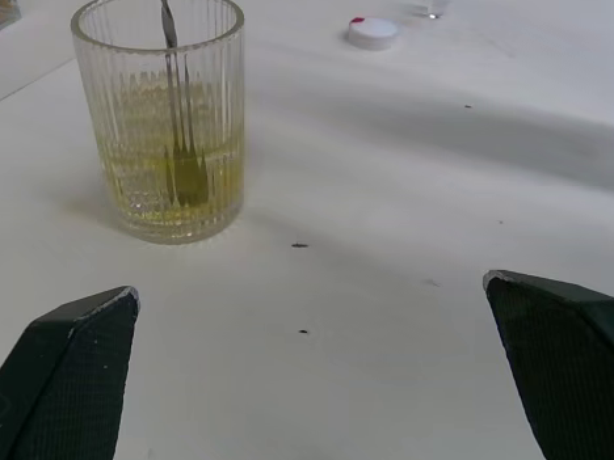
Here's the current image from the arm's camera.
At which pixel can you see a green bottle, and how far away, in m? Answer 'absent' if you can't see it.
absent
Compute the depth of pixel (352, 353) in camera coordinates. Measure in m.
~0.200 m.
